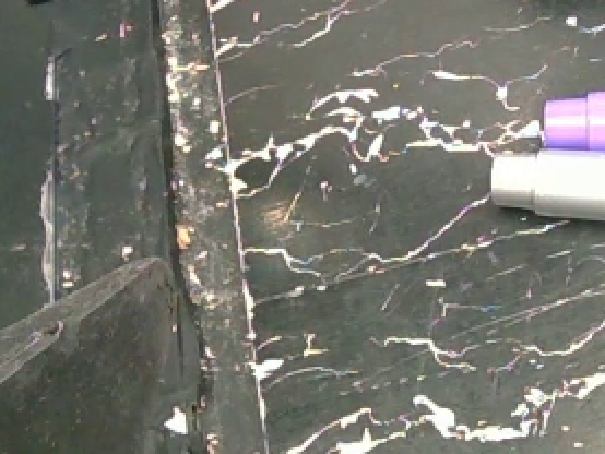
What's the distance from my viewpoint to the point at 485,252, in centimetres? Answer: Its depth is about 39.8 cm.
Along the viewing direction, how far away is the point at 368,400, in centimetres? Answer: 38.5 cm from the camera.
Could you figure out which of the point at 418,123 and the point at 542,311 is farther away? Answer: The point at 418,123.
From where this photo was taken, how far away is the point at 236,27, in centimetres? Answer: About 50.2 cm.
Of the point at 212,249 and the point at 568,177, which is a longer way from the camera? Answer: The point at 212,249 is farther.
